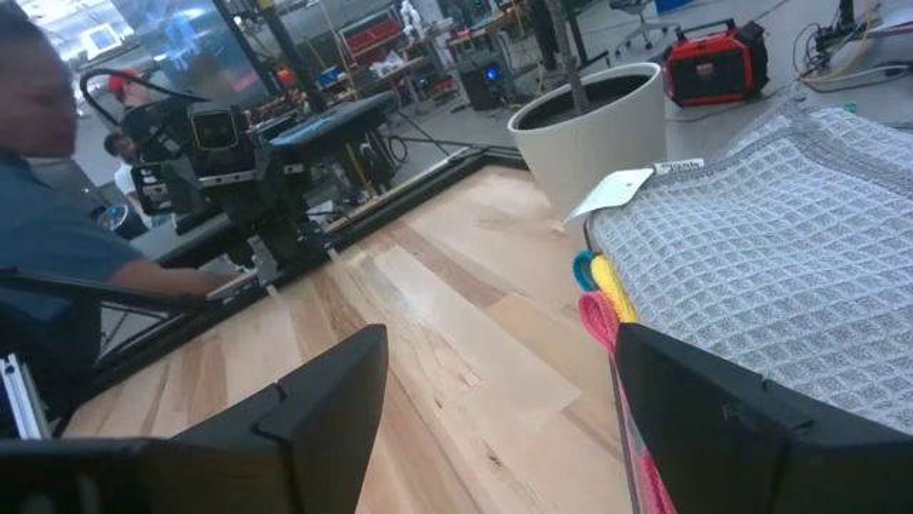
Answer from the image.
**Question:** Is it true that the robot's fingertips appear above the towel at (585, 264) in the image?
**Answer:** No.

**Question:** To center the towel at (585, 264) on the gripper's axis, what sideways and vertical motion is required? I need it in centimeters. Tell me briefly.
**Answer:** Move the gripper 6.1 centimeters right and 3.8 centimeters down.

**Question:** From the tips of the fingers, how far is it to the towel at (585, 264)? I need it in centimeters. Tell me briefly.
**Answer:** Looks like 16.1 centimeters.

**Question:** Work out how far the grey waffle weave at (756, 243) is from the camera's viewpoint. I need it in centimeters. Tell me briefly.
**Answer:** The depth is 18.8 centimeters.

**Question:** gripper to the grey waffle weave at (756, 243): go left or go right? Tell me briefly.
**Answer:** Right, no doubt.

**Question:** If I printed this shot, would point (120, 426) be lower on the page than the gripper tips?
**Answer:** Yes.

